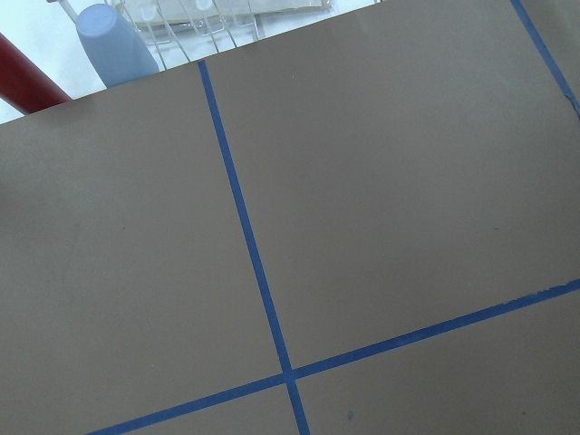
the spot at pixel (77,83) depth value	0.647 m.
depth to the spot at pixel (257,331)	0.450 m.
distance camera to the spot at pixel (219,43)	0.645 m.
